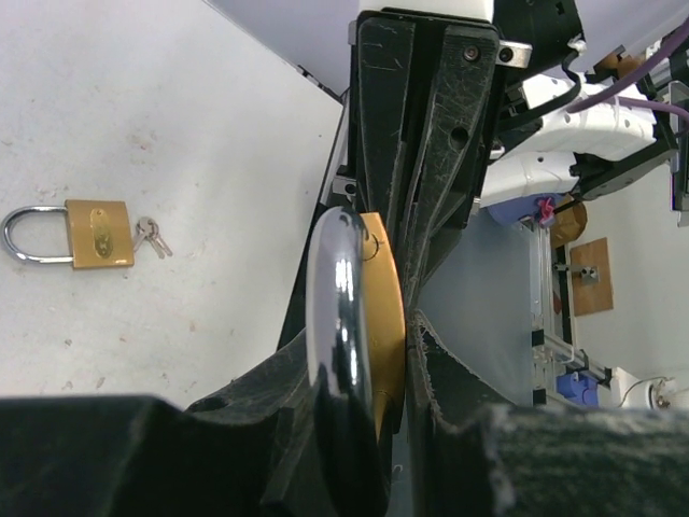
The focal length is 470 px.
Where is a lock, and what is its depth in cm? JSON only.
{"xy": [98, 226], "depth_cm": 43.9}
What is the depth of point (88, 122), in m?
0.478
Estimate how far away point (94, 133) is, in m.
0.478
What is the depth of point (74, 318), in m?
0.416
